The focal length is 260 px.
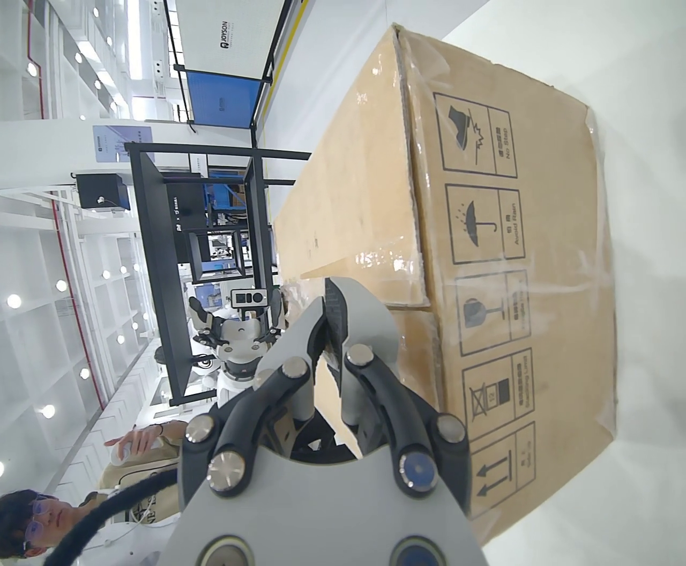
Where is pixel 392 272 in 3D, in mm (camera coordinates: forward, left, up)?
(119, -27, 5)

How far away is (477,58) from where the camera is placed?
10.6 centimetres

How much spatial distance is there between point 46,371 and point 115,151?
10.398ft

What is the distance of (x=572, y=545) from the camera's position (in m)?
0.193

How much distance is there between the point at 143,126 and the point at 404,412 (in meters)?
3.681

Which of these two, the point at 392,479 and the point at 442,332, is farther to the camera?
the point at 442,332

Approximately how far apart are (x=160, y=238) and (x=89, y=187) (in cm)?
298.6

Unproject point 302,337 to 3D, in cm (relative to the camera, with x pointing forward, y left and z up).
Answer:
(10.1, 1.2, -2.1)

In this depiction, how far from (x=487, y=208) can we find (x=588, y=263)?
0.302 ft

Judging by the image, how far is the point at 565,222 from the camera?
132 mm

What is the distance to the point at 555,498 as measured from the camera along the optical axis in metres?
0.209

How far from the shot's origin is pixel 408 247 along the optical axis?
106 millimetres

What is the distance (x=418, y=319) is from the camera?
0.106m

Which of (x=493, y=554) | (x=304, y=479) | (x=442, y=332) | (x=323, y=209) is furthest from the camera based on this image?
(x=493, y=554)

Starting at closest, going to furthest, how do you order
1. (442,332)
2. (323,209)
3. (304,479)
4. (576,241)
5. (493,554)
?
(304,479), (442,332), (576,241), (323,209), (493,554)

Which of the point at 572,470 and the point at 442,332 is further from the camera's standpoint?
the point at 572,470

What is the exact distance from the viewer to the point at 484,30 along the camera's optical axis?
20.6cm

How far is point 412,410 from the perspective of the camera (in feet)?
0.222

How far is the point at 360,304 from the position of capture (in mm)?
98

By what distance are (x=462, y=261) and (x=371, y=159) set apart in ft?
0.212

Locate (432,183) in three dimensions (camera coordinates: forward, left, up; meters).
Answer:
(0.098, -0.038, 0.039)

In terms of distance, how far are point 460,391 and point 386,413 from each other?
5.4 centimetres

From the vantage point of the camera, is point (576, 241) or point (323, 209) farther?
point (323, 209)
